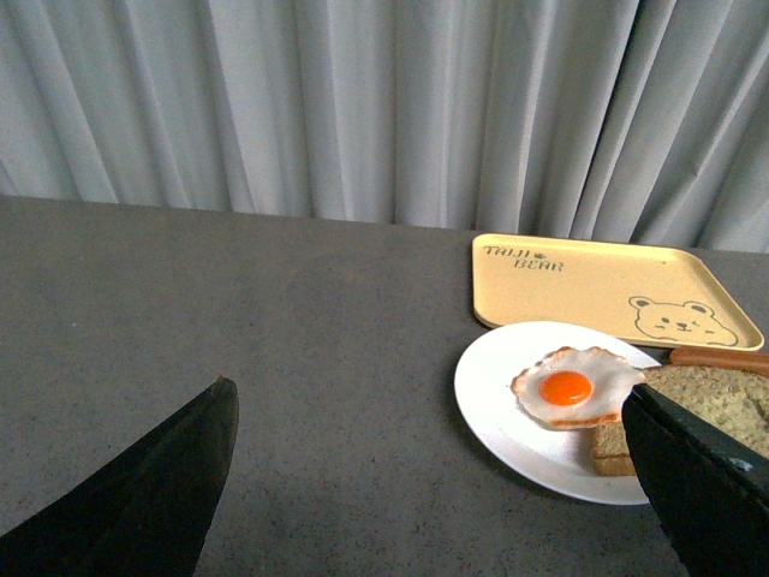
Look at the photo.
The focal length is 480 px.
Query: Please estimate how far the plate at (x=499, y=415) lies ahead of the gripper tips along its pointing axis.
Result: approx. 22.9 cm
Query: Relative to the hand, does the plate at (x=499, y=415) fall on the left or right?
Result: right
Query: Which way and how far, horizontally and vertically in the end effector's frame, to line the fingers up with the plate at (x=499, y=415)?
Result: right by 9.1 cm and down by 22.7 cm
